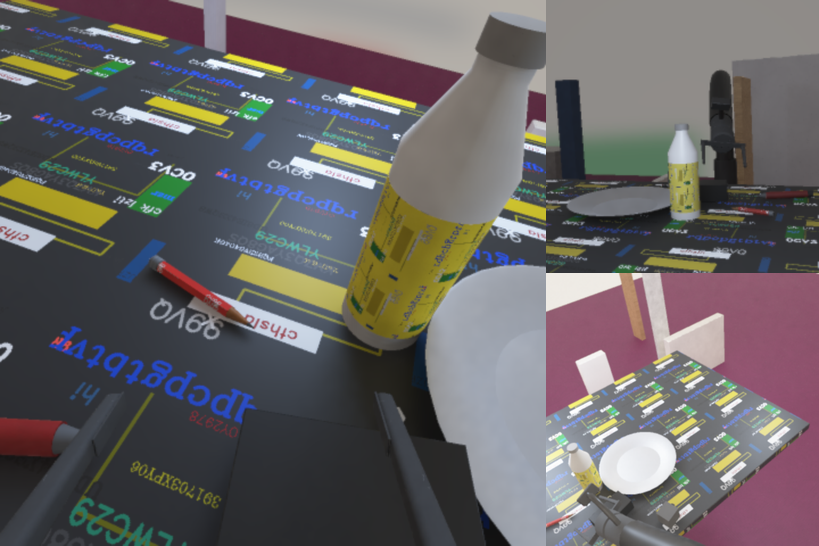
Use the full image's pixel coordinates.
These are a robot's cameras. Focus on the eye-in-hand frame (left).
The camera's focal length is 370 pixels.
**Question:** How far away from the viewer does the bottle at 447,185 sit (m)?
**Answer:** 0.174 m

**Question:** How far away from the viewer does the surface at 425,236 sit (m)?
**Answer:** 0.196 m

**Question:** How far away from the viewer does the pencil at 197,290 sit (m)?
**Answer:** 0.282 m

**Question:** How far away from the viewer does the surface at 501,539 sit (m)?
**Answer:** 0.194 m

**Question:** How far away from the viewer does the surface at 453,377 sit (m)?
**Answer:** 0.243 m

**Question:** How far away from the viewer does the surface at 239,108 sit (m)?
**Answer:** 0.527 m

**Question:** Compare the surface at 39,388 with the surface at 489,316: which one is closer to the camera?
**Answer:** The surface at 39,388

